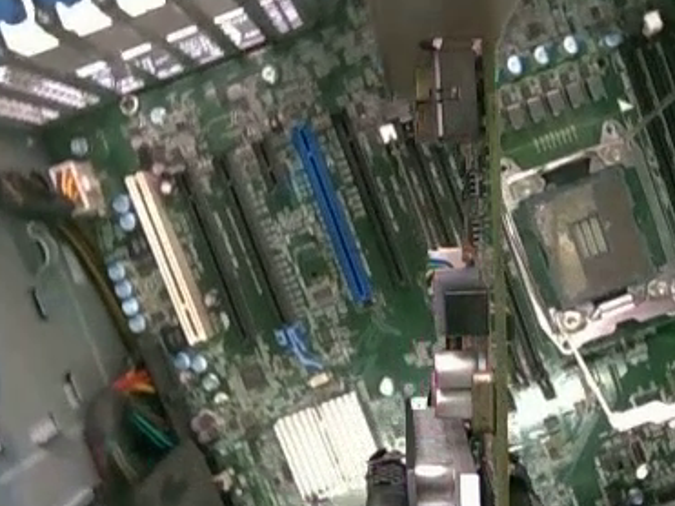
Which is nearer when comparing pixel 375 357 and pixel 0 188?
pixel 0 188

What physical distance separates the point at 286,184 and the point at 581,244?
0.148 metres

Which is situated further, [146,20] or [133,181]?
[133,181]

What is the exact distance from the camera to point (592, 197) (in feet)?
1.123

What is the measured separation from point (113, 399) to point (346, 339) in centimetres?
11.1

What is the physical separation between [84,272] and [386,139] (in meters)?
0.161

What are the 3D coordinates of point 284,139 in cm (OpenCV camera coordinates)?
(-2.5, -5.6, 35.7)

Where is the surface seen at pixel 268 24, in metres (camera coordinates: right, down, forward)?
(-0.030, -0.101, 0.324)

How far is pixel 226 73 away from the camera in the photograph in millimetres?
359

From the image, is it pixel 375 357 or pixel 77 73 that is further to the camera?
pixel 375 357

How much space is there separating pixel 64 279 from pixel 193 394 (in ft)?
0.272

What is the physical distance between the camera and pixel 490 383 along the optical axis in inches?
4.78

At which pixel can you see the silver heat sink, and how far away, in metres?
(328, 448), 0.359 metres

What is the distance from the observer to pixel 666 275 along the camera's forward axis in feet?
1.119

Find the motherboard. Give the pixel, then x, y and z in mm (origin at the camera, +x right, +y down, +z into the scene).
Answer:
(324,239), at (-5, -7, 357)

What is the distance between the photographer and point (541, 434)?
0.352 metres

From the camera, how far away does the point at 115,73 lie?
32.3 cm

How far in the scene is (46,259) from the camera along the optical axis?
32.7cm

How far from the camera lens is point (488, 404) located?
0.399 ft
